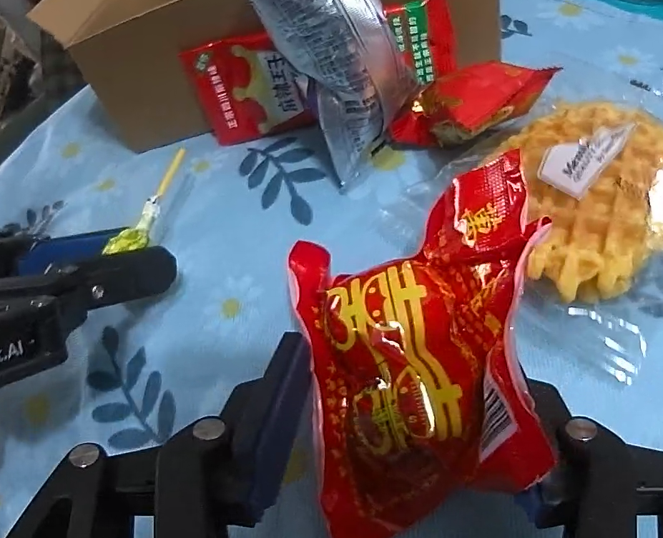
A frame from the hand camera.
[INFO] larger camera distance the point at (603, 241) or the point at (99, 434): point at (99, 434)
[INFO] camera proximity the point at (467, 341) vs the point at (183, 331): point at (467, 341)
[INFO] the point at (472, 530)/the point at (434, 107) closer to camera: point at (472, 530)
